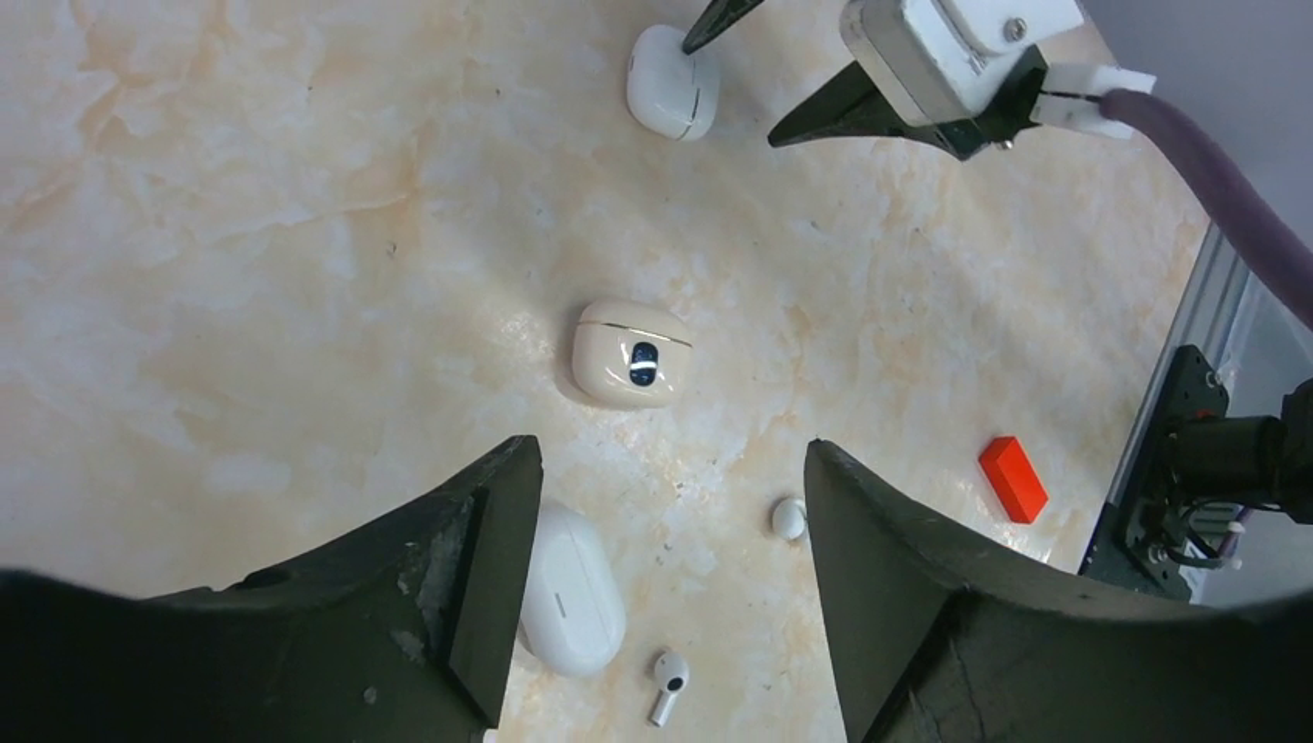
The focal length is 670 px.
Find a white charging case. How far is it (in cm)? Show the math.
Location: (572, 612)
Opposite edges: (563, 674), (589, 524)
Size in the image = √((589 - 563)² + (674 - 524)²) = 152 px
Actual size ≈ 5.7 cm
Distance = focal length × actual size / size in the image = 670 × 5.7 / 152 = 25.1 cm
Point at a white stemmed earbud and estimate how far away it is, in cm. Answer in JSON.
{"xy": [672, 666], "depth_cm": 28.8}
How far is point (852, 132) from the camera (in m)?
0.30
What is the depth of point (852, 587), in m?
0.11
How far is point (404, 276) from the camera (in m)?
0.27
